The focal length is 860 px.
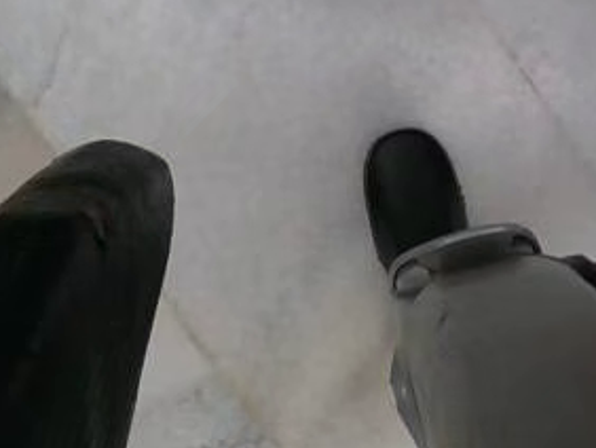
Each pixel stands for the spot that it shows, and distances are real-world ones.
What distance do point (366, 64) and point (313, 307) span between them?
185 millimetres

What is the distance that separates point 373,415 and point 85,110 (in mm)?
312

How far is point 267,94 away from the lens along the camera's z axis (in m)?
0.637

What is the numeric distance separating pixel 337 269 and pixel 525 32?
225 millimetres

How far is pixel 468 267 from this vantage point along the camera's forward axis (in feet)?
1.011

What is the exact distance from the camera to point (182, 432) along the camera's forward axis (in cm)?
68.1

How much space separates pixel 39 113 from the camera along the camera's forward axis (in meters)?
0.652

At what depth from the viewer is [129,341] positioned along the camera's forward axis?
87mm

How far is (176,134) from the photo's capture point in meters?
0.647

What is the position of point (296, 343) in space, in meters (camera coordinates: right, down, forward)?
(0.001, 0.088, 0.664)

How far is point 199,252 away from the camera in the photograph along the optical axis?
0.659 metres

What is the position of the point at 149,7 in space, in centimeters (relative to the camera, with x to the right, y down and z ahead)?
(-10.9, -15.9, 63.3)

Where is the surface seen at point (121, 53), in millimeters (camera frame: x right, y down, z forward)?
(-129, -126, 640)

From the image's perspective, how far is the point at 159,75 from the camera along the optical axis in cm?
64.1

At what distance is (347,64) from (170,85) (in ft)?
0.432

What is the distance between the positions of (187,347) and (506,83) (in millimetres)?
309

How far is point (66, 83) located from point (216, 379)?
246 millimetres

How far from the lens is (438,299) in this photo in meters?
0.276
